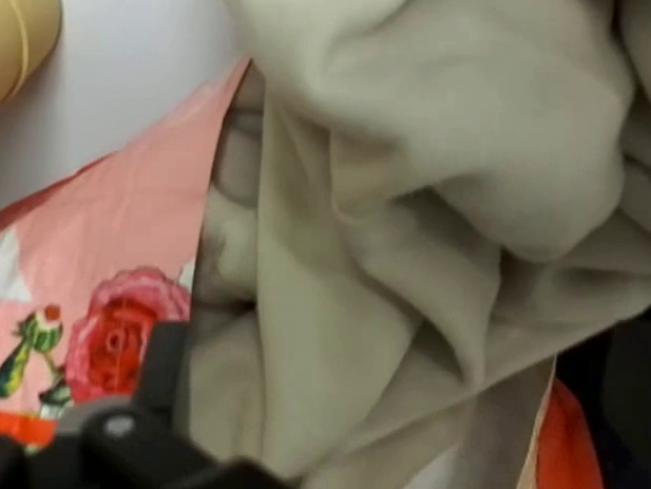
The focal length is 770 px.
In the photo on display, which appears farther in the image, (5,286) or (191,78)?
(191,78)

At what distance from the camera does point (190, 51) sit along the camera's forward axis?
39.6 centimetres

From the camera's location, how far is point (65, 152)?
44.2 centimetres

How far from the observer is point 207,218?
0.279 m

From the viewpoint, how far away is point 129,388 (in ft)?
0.900

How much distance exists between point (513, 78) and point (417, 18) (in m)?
0.027

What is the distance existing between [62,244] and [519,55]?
176 mm

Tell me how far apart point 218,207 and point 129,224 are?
0.111 feet

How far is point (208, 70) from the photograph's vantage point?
0.401 m

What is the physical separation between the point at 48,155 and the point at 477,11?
1.058ft

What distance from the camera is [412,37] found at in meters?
0.189

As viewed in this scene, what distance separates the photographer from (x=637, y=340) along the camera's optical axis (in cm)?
15.4

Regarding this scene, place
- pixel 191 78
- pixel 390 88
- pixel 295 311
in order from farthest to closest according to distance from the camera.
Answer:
pixel 191 78 → pixel 295 311 → pixel 390 88

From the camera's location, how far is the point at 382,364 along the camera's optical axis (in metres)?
0.256

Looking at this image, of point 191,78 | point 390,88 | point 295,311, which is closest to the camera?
point 390,88

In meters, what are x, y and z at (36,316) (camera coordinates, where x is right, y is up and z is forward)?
(-0.107, -0.026, 0.276)

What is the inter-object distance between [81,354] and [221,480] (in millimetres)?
197

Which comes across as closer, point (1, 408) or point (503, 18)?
point (503, 18)

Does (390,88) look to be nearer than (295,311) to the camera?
Yes

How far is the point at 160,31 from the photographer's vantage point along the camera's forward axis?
39.1 cm

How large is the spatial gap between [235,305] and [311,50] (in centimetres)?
13.1

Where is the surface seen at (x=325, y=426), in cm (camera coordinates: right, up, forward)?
(0.0, -6.1, 25.8)

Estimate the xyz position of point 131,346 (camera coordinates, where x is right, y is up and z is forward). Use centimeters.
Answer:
(-7.0, -3.7, 27.3)
